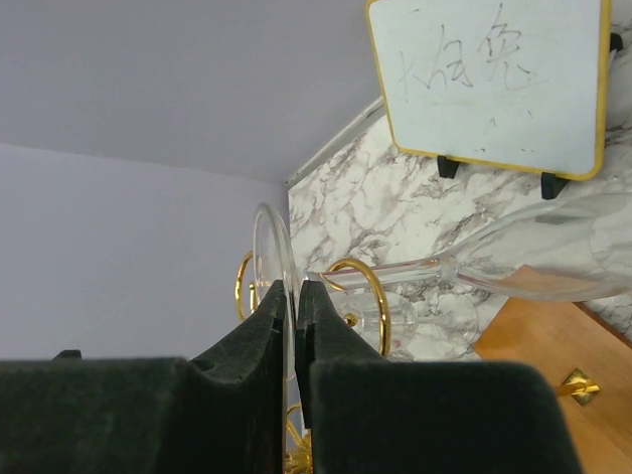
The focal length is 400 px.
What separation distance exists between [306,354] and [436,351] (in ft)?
1.670

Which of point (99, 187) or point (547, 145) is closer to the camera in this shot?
point (547, 145)

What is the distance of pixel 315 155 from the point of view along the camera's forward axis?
0.893 m

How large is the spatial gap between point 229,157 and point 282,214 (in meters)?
0.202

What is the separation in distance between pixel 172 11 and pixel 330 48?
0.224m

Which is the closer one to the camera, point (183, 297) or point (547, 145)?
point (547, 145)

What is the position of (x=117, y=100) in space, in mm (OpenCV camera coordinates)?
(-332, -228, 657)

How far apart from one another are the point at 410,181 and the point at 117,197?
1.938 ft

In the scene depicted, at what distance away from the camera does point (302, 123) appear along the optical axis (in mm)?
778

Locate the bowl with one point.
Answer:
(556, 252)

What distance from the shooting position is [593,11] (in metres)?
0.313

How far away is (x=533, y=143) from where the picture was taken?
408 millimetres

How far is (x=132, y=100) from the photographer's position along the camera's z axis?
2.178ft

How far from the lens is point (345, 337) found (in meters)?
0.090

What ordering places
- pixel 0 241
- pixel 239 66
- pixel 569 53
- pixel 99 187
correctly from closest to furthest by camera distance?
pixel 569 53 < pixel 239 66 < pixel 0 241 < pixel 99 187

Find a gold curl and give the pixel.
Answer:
(370, 299)

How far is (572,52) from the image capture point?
339 mm

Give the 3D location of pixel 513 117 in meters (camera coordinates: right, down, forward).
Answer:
(0.208, -0.126, 0.414)

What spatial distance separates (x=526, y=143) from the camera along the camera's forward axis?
41.6 cm

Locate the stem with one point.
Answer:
(395, 270)
